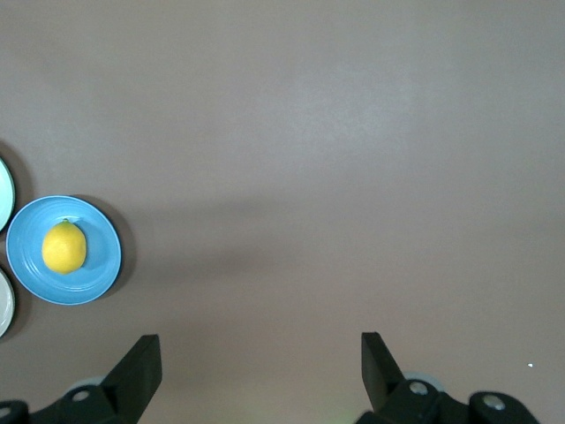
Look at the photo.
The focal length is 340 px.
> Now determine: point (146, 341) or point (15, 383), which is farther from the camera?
Point (15, 383) is further.
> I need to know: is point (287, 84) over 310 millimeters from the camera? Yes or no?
Yes
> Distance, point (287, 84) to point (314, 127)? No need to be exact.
85 millimeters
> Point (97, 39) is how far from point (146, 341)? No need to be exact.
approx 593 millimeters
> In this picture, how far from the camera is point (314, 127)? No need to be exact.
The depth is 583 millimeters.
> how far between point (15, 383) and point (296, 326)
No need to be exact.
It's about 557 millimeters.
